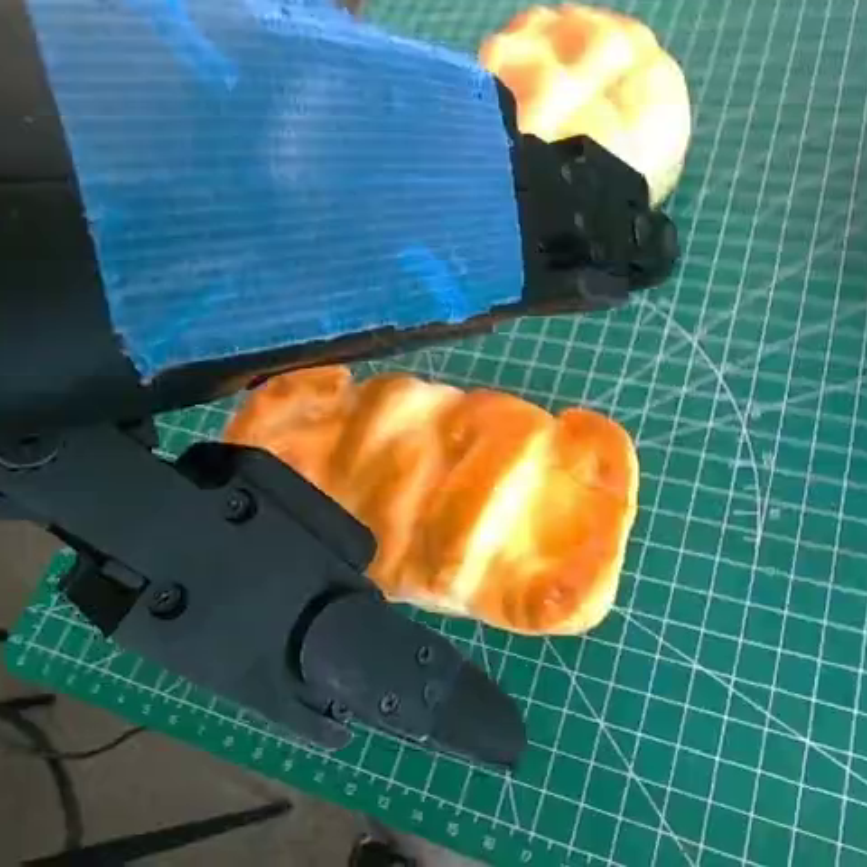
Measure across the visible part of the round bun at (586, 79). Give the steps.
Real span ≈ 7.1 cm
Edge pixels: (501, 31), (691, 138)
Span in pixels = √((691 − 501)² + (138 − 31)²) = 218 px
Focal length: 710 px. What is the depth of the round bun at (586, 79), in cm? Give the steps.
Distance from the camera = focal length × real span / span in pixels = 710 × 7.1 / 218 = 23.1 cm
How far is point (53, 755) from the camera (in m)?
0.743
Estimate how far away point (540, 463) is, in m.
0.170
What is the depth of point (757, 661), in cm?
18.0
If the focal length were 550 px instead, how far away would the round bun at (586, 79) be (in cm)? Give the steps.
Distance from the camera = focal length × real span / span in pixels = 550 × 7.1 / 218 = 17.9 cm
